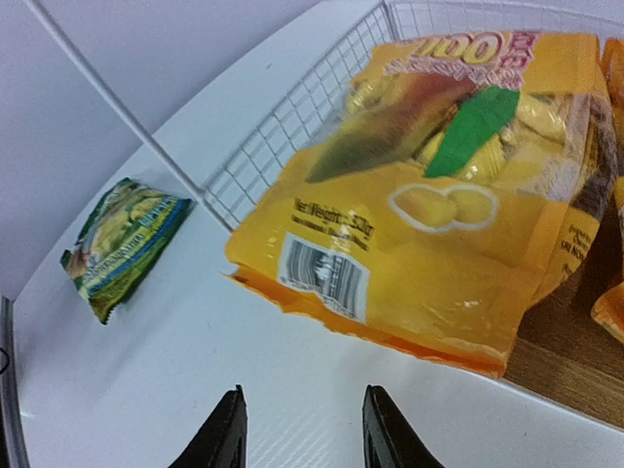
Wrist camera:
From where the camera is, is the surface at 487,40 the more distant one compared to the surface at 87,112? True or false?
False.
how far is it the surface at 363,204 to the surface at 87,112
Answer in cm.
42.5
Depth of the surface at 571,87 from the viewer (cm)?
9.6
